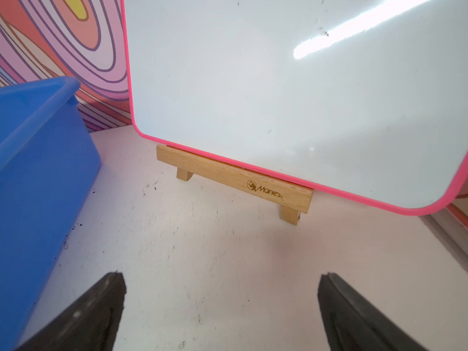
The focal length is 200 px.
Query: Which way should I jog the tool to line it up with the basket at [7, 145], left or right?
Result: left
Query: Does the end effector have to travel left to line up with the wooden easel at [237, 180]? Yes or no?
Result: no
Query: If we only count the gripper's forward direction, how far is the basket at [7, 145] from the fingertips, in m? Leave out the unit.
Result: 0.111
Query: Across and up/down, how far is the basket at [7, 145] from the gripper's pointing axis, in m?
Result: left: 0.201; up: 0.024
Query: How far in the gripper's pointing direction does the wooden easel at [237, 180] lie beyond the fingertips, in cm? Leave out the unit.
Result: 12.8
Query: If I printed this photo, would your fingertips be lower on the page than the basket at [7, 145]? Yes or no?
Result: yes
